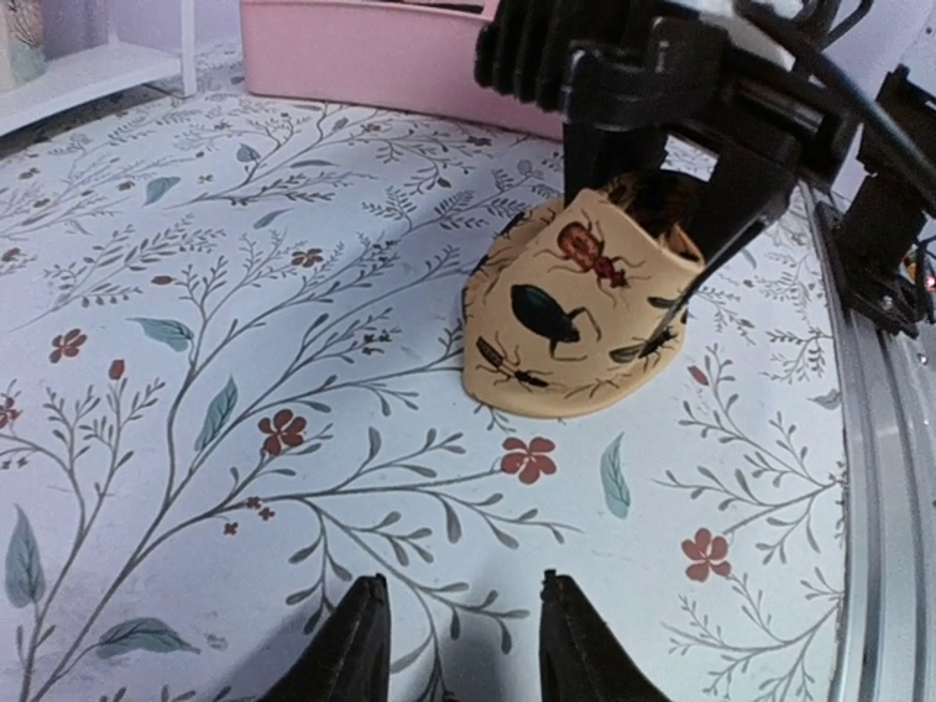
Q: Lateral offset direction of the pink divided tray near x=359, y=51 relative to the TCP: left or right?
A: Left.
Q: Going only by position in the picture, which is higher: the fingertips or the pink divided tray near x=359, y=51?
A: The pink divided tray near x=359, y=51.
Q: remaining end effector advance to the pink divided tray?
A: ~313 mm.
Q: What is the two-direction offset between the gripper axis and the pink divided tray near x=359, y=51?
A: 77 mm left and 143 mm up.
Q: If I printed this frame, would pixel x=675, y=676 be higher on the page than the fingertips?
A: No.
